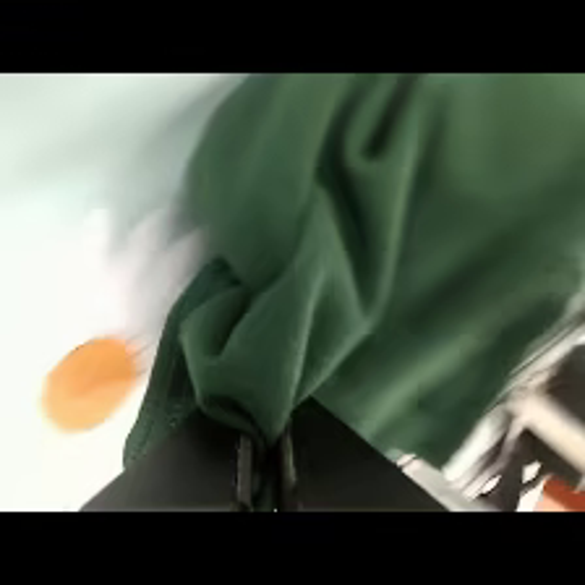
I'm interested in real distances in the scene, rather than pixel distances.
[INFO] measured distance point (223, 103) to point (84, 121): 45 mm
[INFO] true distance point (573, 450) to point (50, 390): 537 mm
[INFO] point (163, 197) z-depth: 196 mm
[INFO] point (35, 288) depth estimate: 182 mm
